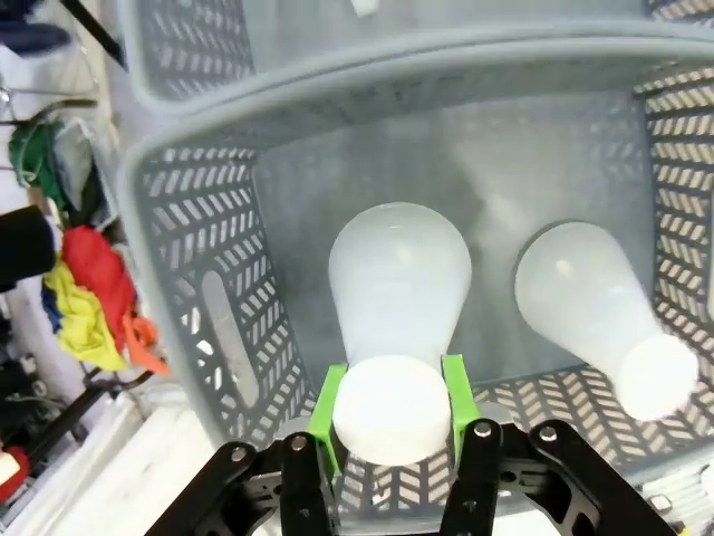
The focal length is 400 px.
Query: Point to a white translucent conical flask.
Result: (399, 290)
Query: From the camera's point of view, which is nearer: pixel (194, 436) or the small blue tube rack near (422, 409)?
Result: The camera can't see the small blue tube rack from here.
Query: I need to know: is pixel (572, 317) over 300 mm from the camera?
Result: No
Query: What's the distance from my viewpoint to pixel (526, 68)?
Result: Approx. 142 mm
